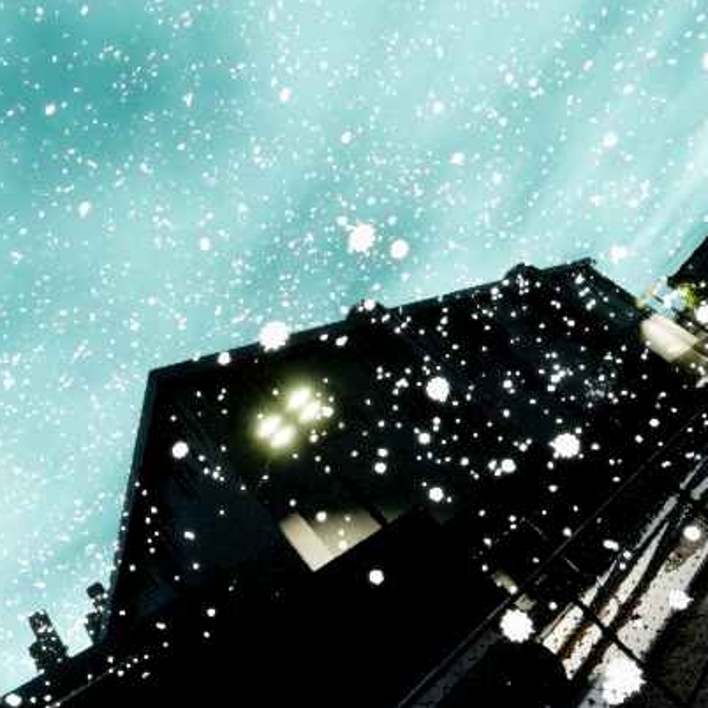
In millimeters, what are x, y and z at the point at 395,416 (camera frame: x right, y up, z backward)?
(1757, -2994, -26091)

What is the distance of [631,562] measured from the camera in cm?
1653

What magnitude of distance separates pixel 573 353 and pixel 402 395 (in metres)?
16.3

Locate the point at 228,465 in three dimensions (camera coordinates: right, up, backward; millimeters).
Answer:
(-4633, -4113, -19784)

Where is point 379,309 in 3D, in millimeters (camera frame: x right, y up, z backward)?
(1122, 2144, -29158)

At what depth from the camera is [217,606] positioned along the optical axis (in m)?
24.0

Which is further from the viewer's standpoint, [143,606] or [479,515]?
[143,606]

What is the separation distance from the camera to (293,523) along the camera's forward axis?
61.4 feet

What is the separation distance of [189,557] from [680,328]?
41338mm

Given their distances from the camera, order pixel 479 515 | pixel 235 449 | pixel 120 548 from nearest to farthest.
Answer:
pixel 235 449
pixel 479 515
pixel 120 548

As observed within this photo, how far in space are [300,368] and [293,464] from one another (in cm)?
586

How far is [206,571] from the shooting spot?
78.4 ft

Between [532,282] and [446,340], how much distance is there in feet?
39.0

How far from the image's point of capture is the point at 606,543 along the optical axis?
7.46m

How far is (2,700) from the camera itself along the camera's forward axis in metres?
19.0

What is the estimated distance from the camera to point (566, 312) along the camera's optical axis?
4178 centimetres

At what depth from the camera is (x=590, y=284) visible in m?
49.1

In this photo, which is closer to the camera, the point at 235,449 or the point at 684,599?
the point at 684,599

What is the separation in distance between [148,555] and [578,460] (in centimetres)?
2196

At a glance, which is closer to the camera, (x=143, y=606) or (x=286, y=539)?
(x=286, y=539)

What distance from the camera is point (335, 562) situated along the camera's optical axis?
946cm

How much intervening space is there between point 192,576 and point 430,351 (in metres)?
15.5

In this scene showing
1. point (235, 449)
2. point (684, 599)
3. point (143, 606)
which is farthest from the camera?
point (143, 606)
